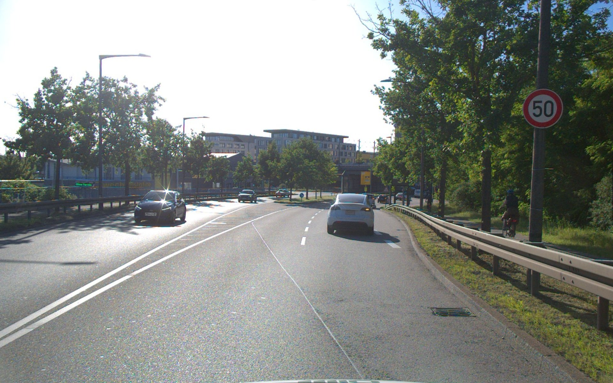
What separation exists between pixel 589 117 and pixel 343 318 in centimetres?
2234

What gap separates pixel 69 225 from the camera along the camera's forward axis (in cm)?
2090

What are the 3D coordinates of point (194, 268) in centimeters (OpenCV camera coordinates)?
(-240, 156, 1059)

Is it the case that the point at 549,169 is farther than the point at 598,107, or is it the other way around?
the point at 549,169

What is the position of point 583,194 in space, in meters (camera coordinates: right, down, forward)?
(14.09, 0.30, 26.76)

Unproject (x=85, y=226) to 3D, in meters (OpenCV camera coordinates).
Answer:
(-8.92, 1.44, 20.36)

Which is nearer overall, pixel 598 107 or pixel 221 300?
pixel 221 300

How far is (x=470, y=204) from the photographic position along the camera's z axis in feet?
151

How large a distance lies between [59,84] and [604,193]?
79.7ft

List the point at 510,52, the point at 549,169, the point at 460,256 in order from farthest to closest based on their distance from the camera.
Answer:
the point at 549,169 → the point at 460,256 → the point at 510,52

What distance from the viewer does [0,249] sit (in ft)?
41.2

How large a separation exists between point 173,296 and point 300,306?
1.95 metres

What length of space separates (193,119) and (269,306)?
164 ft

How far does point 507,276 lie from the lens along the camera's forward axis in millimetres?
9325

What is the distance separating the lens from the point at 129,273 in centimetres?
963

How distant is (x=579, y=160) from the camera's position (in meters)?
30.9

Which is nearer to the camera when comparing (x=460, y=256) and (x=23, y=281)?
(x=23, y=281)

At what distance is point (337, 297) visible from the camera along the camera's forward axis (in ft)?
25.9

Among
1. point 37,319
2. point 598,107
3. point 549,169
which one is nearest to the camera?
point 37,319

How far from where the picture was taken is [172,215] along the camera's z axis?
938 inches

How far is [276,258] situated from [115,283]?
4761 mm

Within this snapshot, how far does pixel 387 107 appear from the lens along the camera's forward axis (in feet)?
81.6

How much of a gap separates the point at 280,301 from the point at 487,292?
313 cm
